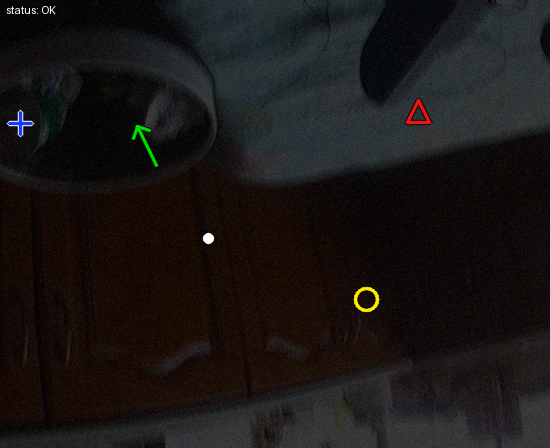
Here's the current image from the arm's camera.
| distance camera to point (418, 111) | 19.7 in |
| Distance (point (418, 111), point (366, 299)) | 43.0 in |
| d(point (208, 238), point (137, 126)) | 24.0 in |
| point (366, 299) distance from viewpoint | 60.0 in |
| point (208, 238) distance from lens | 41.0 in |
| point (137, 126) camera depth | 17.5 in |
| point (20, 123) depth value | 11.9 in |
